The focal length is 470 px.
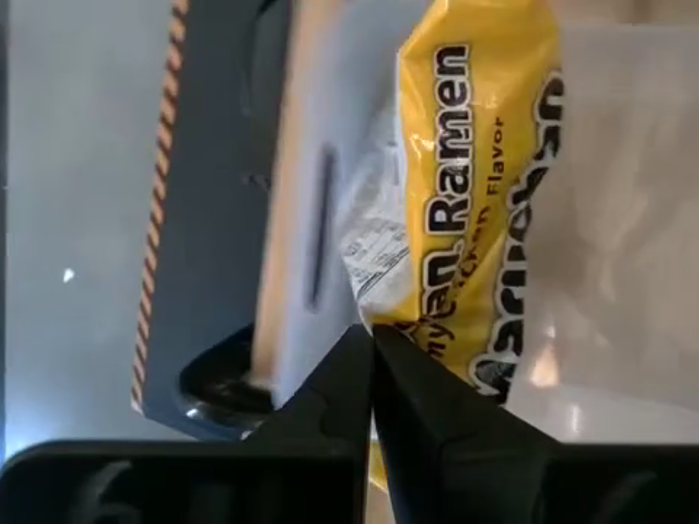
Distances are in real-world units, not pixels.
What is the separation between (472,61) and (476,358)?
0.199 feet

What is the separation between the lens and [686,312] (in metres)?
0.183

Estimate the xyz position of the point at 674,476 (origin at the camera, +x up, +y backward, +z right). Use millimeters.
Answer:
(-17, -37, 25)

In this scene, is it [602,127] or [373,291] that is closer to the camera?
[373,291]

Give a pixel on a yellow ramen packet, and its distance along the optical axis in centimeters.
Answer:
[475, 204], 9.4 centimeters

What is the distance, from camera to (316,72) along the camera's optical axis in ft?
0.647

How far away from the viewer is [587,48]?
180mm

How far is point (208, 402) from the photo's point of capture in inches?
7.97

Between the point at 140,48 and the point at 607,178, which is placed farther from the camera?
the point at 140,48

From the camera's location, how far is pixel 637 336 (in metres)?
0.189

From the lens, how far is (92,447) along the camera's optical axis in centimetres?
3.4

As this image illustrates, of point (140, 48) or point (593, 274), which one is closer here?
point (593, 274)

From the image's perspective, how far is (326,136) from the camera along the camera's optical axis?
0.655ft

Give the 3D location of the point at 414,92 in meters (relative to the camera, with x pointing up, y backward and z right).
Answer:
(0.033, -0.092, 0.012)

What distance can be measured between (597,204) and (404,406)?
5.84 inches

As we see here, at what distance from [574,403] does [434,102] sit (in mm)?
160

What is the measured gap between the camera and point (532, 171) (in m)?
0.096

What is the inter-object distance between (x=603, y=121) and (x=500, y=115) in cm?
11.5
